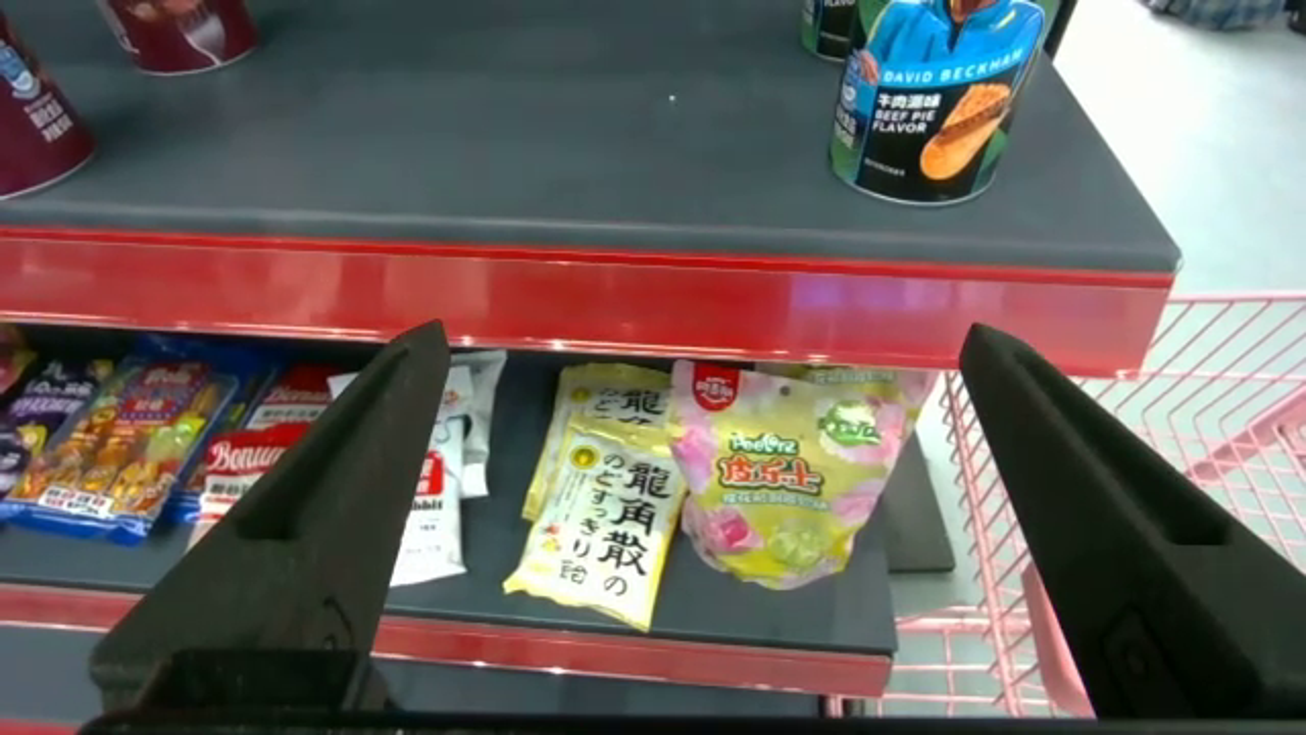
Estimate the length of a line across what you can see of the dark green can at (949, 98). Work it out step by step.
Real span ≈ 5.7 cm
Opposite edges: (845, 75), (1008, 111)
Span in the image = √((1008 - 845)² + (111 - 75)²) = 167 px
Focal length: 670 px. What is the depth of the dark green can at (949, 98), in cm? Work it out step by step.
Distance = focal length · real span / span in the image = 670 · 5.7 / 167 = 22.9 cm
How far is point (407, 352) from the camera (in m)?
0.113
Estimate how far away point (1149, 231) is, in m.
0.242
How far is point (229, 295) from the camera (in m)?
0.267
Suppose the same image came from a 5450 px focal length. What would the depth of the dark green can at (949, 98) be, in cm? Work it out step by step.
Distance = focal length · real span / span in the image = 5450 · 5.7 / 167 = 186.0 cm
